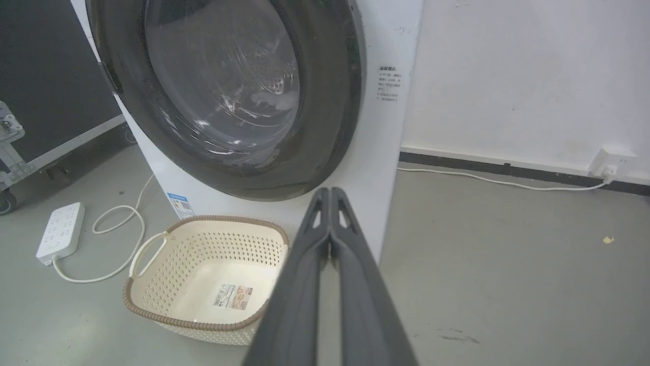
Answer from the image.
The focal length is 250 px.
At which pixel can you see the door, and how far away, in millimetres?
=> (330, 101), 329 millimeters
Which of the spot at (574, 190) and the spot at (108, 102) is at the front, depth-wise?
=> The spot at (574, 190).
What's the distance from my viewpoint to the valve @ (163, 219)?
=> This photo doesn't show any valve.
